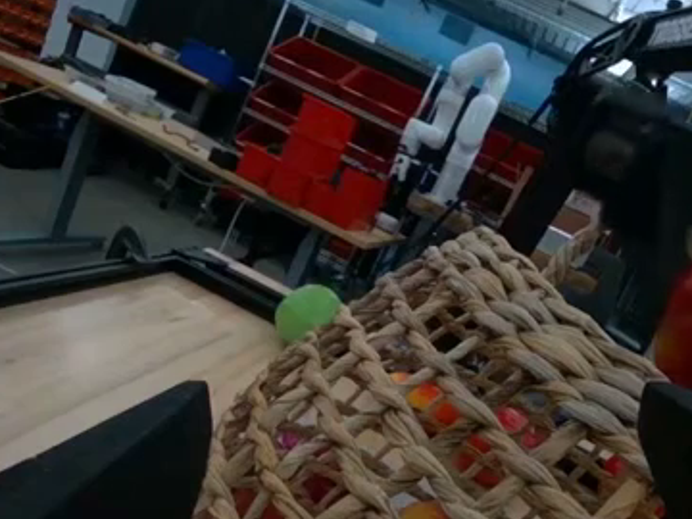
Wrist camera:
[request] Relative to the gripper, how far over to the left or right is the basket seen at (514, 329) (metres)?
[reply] About 0.030 m to the right, I think.
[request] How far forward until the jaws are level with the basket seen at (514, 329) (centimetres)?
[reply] Around 7.8 cm to go.
